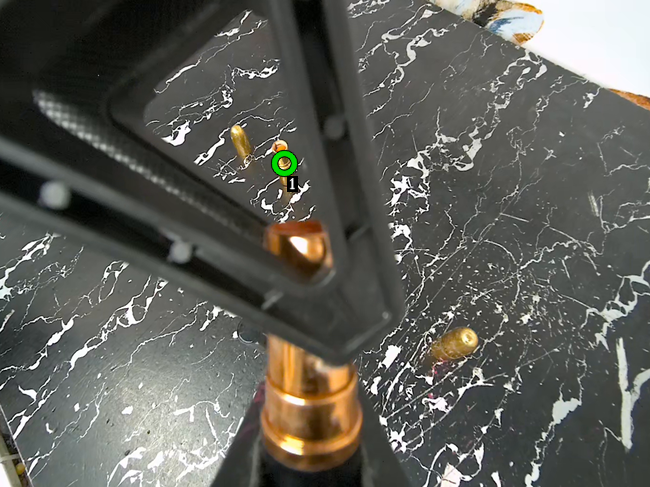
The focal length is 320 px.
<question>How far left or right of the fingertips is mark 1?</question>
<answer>3.5cm to the left</answer>
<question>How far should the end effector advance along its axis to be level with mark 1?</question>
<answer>26.8cm</answer>
